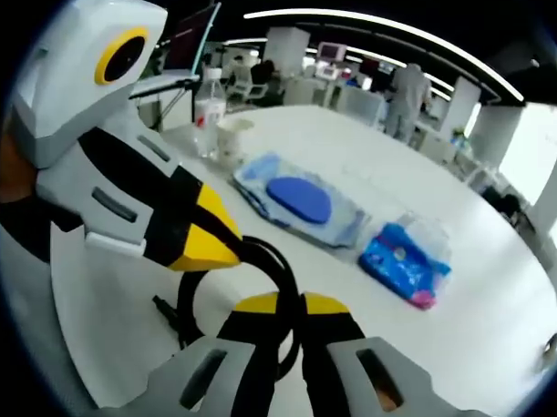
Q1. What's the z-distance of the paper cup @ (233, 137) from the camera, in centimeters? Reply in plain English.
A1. It's about 28.8 cm away.

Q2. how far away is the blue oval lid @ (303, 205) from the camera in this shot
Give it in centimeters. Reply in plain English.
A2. It's 27.5 cm away.

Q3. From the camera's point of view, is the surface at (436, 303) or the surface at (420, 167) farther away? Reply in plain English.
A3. I'd go with the surface at (420, 167).

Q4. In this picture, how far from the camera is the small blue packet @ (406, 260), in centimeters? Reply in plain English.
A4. Maybe 21.3 cm.

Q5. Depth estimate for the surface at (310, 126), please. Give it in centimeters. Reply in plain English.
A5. Maybe 61.9 cm.

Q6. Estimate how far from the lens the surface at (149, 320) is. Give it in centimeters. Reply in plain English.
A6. Estimated at 13.5 cm.

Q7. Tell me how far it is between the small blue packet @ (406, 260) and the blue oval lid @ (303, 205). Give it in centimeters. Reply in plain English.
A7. roughly 16.8 cm

